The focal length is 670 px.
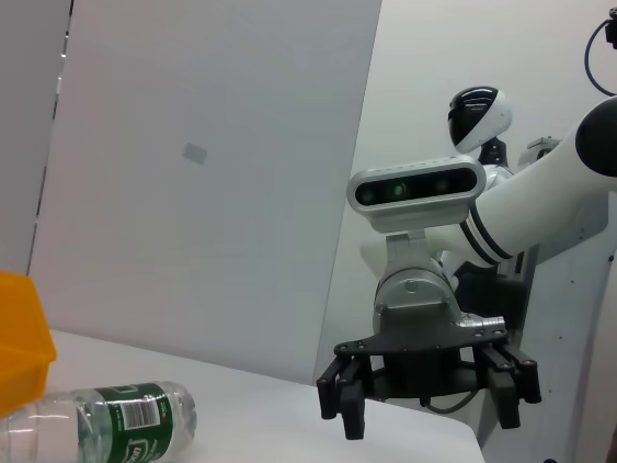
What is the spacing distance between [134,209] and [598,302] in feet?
5.377

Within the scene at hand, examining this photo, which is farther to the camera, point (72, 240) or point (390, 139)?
point (390, 139)

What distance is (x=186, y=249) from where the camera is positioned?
0.872 metres

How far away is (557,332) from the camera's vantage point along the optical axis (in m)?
2.057

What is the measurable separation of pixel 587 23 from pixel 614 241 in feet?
3.243

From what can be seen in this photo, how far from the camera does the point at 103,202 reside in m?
0.883

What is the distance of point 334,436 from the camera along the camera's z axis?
0.671 m

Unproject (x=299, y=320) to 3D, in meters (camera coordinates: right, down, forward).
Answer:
(-0.011, 0.115, 0.861)

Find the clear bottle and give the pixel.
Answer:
(86, 430)

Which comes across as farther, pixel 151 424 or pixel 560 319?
pixel 560 319

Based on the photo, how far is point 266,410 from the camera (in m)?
0.709

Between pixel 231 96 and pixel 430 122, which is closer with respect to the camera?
pixel 231 96

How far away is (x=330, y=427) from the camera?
69.4 cm

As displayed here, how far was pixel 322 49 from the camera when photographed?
0.851 meters

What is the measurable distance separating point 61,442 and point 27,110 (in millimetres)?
516

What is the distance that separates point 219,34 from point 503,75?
6.365ft

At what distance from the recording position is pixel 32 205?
0.880m

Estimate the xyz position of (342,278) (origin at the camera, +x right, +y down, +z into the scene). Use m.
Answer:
(0.130, 0.179, 2.569)
